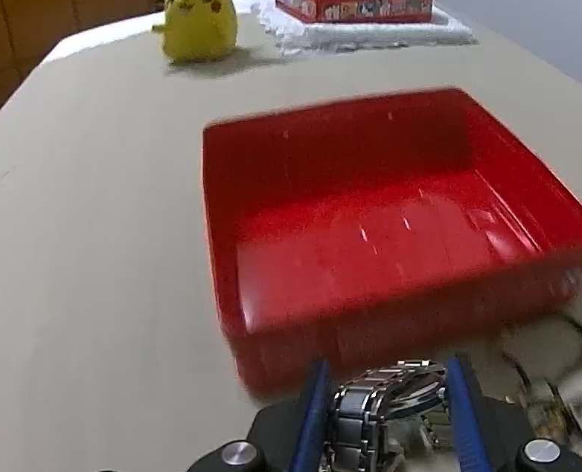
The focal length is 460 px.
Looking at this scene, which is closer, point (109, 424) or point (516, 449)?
point (516, 449)

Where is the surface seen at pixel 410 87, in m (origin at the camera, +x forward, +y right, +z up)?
(0.566, 0.152, 0.199)

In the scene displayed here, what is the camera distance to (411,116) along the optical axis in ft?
1.353

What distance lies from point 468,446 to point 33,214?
47.8 cm

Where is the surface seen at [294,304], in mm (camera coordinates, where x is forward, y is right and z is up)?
(314, 2, -47)

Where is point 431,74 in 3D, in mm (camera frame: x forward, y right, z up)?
(600, 192, 233)

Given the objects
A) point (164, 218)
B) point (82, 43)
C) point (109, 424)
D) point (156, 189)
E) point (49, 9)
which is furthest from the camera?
point (49, 9)

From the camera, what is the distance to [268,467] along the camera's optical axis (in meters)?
0.075

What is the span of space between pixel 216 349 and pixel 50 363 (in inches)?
5.15

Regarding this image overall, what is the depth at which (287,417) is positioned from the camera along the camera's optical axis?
9.1 cm

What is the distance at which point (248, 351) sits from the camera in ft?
0.763

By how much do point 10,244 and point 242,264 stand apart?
0.845ft

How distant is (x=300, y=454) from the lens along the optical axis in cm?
7.8

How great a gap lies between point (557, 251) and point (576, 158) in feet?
0.833

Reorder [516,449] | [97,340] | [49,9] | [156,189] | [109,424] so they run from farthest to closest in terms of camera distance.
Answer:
[49,9] > [156,189] > [97,340] > [109,424] > [516,449]

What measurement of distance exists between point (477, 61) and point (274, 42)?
0.341 m

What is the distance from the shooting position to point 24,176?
499 millimetres

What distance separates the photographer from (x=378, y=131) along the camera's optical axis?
418mm

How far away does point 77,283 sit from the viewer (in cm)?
35.1

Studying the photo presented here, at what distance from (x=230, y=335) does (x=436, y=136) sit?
299mm

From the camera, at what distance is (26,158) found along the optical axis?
1.747 ft

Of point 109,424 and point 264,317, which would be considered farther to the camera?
point 264,317

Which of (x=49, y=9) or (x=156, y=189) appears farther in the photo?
(x=49, y=9)
